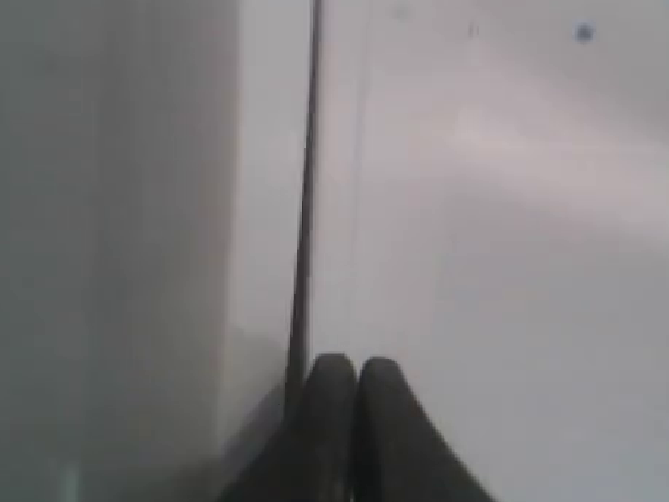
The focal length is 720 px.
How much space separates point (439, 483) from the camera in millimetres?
81

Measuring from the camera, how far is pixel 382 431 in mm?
93

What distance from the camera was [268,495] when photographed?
0.078 m

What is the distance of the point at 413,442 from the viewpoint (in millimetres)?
90

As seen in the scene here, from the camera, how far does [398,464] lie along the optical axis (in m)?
0.085

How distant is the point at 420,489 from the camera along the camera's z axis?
0.261 ft

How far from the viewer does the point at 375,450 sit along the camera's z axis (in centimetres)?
8.9
